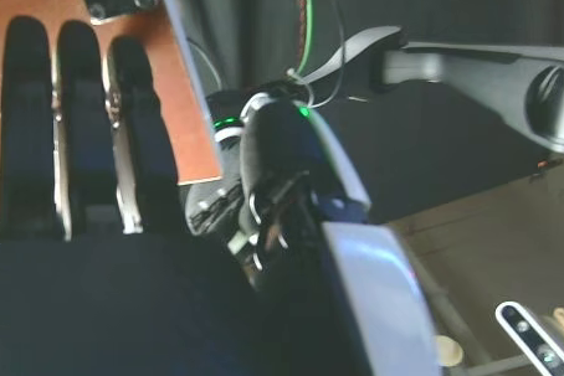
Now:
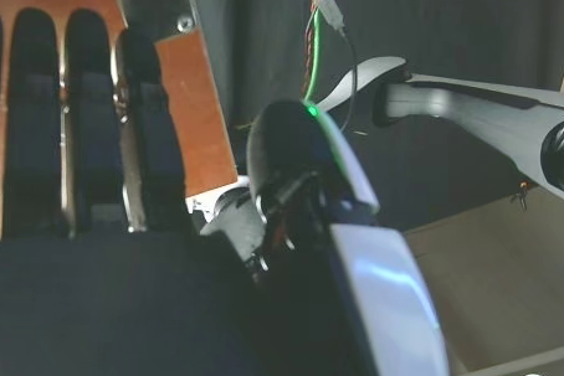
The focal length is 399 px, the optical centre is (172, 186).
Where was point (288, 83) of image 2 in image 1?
[296, 62]
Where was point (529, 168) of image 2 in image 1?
[515, 120]
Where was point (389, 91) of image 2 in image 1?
[385, 58]
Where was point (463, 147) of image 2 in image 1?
[476, 125]
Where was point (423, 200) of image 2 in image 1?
[435, 179]
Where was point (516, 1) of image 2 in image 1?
out of view
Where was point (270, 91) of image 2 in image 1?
[278, 69]
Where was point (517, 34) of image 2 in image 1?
[528, 9]
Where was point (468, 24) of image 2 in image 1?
[476, 0]
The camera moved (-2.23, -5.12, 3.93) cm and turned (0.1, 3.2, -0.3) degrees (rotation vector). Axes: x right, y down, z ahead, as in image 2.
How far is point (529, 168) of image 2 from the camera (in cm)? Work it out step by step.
Same point in image 1: (515, 120)
Lens distortion: too large to triangulate
Depth: about 39.8 cm
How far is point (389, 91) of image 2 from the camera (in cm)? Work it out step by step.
Same point in image 1: (385, 58)
Lens distortion: small
With the camera's turn undone = (385, 58) rotated by (-0.1, -3.2, 0.3) degrees = (358, 63)
Shift in x = 358 - 389 = -31 px
Pixels from centre = 358 - 172 = 186 px
Depth = (focal length * move right - pixels from centre * move ahead) / shift = (399 * (-2.23) - 186 * 3.93) / (-31) = (-889.77 - 730.98) / (-31) = -1620.75 / (-31) = 52.3 cm
